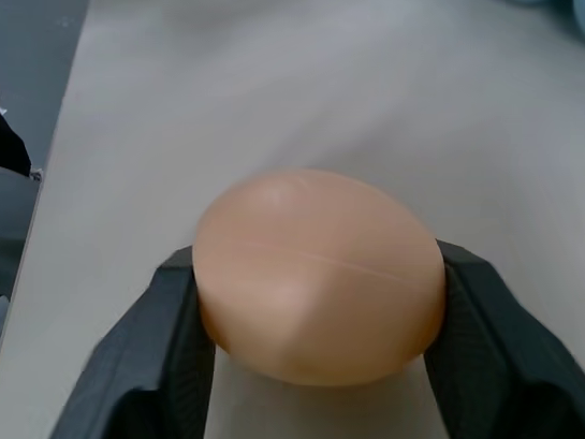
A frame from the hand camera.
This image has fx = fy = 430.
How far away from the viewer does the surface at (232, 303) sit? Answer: about 7.1 cm
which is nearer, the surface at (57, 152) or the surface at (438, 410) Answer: the surface at (438, 410)
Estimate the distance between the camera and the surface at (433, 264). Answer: about 7.5 cm
